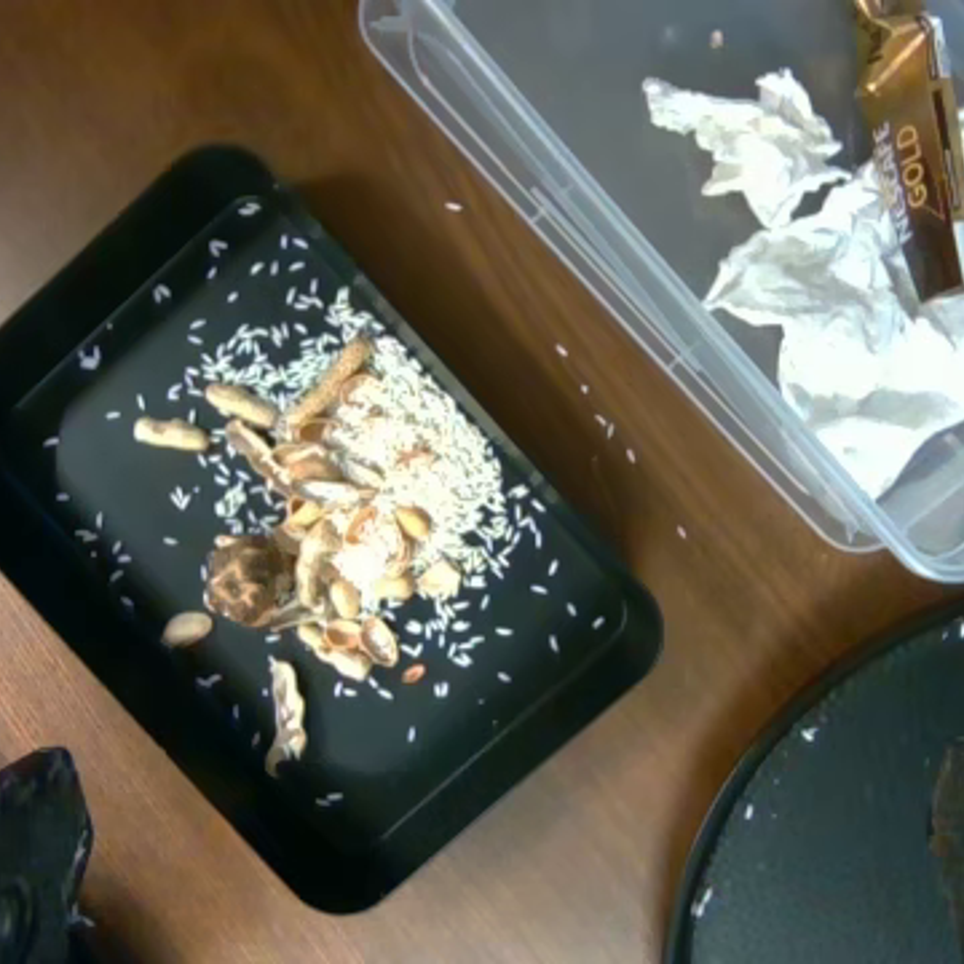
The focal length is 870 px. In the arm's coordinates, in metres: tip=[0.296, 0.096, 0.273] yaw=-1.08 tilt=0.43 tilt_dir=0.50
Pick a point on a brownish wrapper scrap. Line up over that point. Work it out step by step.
Brownish wrapper scrap: at (909, 105)
Going straight down, the gripper lands at: (516, 549)
Gap right in the picture ≈ 0.149 m
Gap up in the picture ≈ 0.175 m
Picture right, in the arm's axes = (cos(yaw), sin(yaw)) = (cos(-1.08), sin(-1.08)) = (0.471, -0.882)
Picture up, in the arm's axes = (-sin(yaw), cos(yaw)) = (0.882, 0.471)
Move = gap right · picture right + gap up · picture up = 0.149 · (0.471, -0.882) + 0.175 · (0.882, 0.471) = (0.225, -0.049) m
Target = tip + move = (0.296, 0.096) + (0.225, -0.049) = (0.521, 0.047) m
Length of the move = √(0.225² + (-0.049)²) = 0.230 m
Already lined up (within 0.02 m)? 0.230 ≥ 0.02, so no
